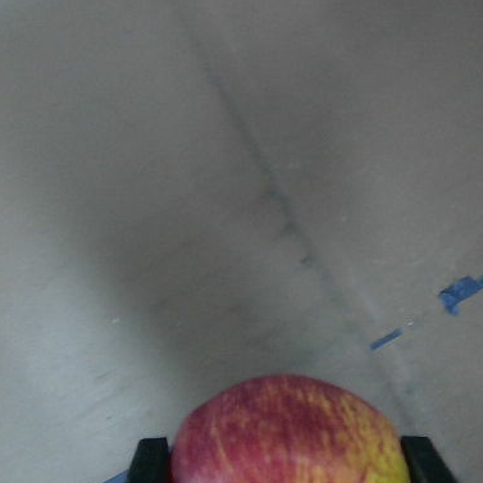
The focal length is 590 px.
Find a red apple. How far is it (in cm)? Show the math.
Pixel: (288, 465)
Edge pixels: (171, 463), (404, 463)
Apparent span = 404 − 171 = 233 px
Actual span ≈ 5.6 cm
Depth = focal length × actual span / apparent span = 590 × 5.6 / 233 = 14.2 cm
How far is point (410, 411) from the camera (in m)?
0.305
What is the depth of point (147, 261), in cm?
28.6
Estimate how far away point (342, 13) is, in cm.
26.8
